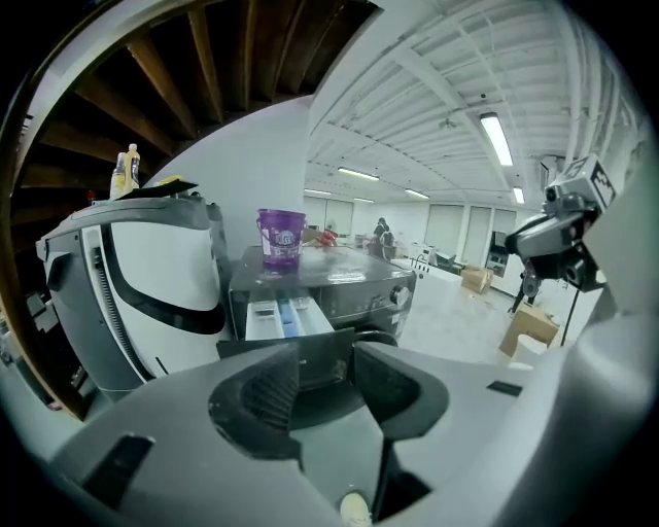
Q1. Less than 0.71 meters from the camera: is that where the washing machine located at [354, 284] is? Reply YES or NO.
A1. YES.

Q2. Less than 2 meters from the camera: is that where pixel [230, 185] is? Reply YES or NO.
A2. YES.

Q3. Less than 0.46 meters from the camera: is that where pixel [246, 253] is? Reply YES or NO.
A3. NO.

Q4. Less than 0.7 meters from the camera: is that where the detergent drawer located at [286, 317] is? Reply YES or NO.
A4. YES.

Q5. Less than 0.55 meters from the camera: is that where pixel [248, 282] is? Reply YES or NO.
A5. YES.

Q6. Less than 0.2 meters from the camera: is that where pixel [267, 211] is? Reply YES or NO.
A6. NO.

